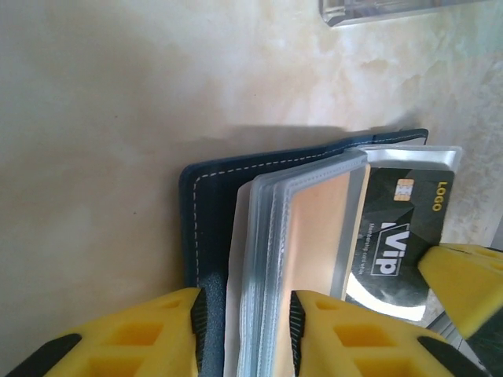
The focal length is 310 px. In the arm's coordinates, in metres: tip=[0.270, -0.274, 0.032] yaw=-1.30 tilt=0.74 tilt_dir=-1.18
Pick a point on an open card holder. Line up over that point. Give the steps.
Open card holder: at (206, 220)
Going straight down, the gripper lands at: (249, 303)
Error right in the picture ≈ -0.006 m
Error up in the picture ≈ 0.027 m
Picture right, in the arm's axes = (cos(yaw), sin(yaw)) = (cos(-1.30), sin(-1.30)) = (0.267, -0.964)
Picture up, in the arm's axes = (-sin(yaw), cos(yaw)) = (0.964, 0.267)
Move = error right * picture right + error up * picture up = -0.006 * (0.267, -0.964) + 0.027 * (0.964, 0.267) = (0.024, 0.013) m
Goal = tip + move = (0.270, -0.274) + (0.024, 0.013) = (0.294, -0.261) m
Distance to move = sqrt(0.024^2 + 0.013^2) = 0.027 m
Lined up before moving (within 0.02 m)? 0.027 >= 0.02, so no
